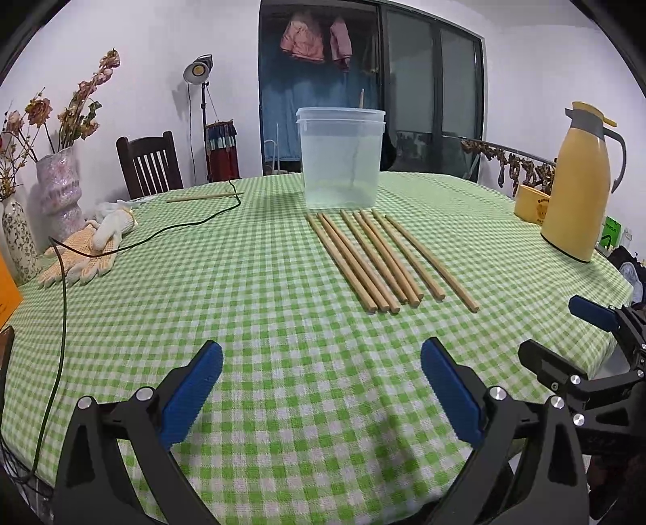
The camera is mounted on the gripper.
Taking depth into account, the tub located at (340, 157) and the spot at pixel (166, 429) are 0.413 m apart.
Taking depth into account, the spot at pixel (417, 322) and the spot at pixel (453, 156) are 2.782 m apart.
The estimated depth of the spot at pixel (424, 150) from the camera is 2.175 m.
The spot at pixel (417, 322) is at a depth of 0.186 m.
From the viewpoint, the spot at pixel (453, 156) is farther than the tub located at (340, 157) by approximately 1.835 m.
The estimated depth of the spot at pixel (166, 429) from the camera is 0.054 m.
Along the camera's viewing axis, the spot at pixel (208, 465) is 0.092 m out.
